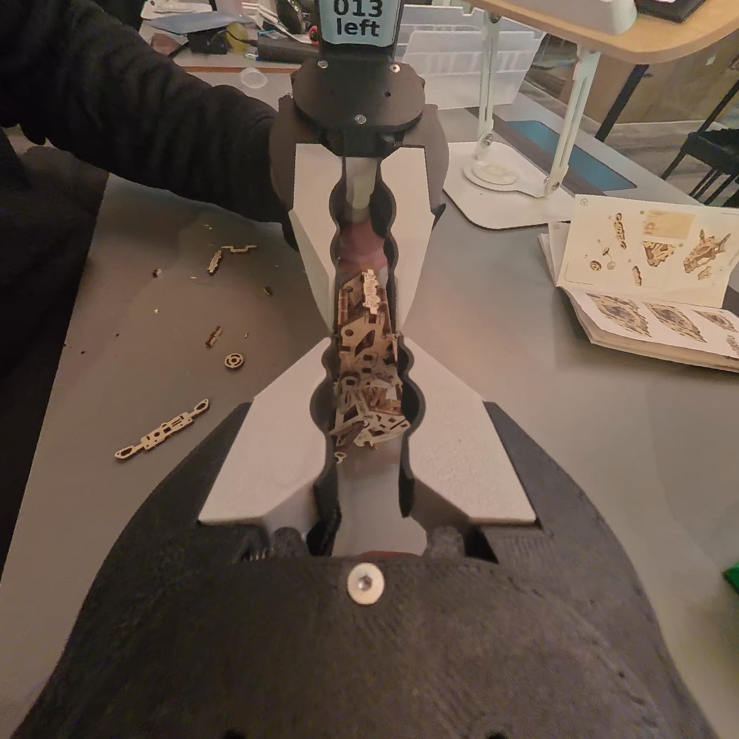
the loose slotted wooden strip at <162, 431> depth:
192 mm.
the spot at pixel <347, 484> distance from lens:
187 mm.
greater camera distance (the spot at pixel <315, 436>, the open instruction booklet at <648, 279>):
The open instruction booklet at <648, 279>.
